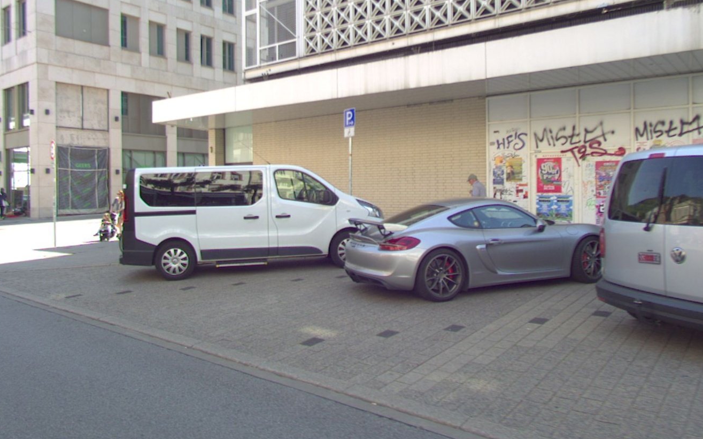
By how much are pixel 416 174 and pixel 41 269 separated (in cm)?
971

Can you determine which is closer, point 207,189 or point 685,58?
point 207,189

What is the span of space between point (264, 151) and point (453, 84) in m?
9.13

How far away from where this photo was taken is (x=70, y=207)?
103 feet

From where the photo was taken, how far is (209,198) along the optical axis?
29.5 ft

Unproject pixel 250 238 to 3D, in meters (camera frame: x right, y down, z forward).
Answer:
(-1.75, 0.32, 9.28)

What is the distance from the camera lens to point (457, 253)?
693 cm

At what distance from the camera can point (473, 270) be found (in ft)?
23.2

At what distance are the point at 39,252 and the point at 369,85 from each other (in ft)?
33.8

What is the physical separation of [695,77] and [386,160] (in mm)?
7837

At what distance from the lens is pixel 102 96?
107 ft

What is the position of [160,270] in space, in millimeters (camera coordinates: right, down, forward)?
(-3230, 832, 8945)

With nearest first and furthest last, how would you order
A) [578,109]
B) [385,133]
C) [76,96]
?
1. [578,109]
2. [385,133]
3. [76,96]

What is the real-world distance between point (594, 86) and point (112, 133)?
29276 mm

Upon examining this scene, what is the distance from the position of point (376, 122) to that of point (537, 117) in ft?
15.7

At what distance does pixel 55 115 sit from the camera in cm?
3039

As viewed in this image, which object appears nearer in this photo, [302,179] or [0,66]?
[302,179]

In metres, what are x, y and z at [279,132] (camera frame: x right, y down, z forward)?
(-2.52, -3.00, 18.59)

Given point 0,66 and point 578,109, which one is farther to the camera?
point 0,66

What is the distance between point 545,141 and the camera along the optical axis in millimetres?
13177

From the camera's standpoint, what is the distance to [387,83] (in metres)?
12.7

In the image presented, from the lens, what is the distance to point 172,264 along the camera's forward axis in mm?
9001

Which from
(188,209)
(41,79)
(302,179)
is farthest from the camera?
(41,79)
